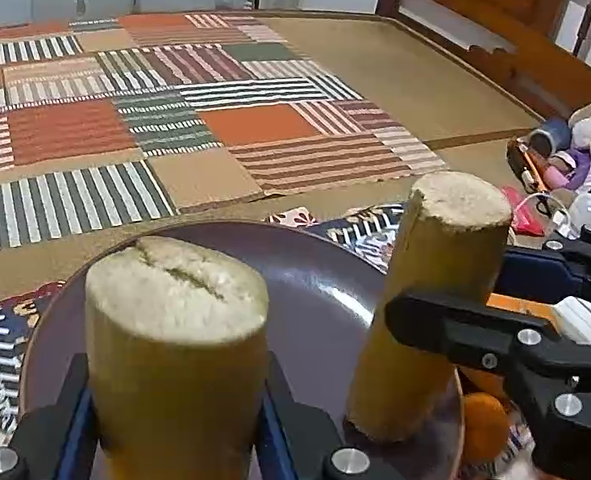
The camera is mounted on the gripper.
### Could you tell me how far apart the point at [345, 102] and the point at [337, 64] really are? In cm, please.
21.7 cm

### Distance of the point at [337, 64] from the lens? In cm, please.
111.4 cm

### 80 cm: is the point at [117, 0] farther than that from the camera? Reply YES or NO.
YES

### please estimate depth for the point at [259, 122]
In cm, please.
81.1 cm

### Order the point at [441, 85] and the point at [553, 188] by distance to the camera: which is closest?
the point at [553, 188]

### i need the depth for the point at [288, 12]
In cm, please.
139.4 cm

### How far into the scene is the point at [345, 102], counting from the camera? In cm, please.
94.8 cm

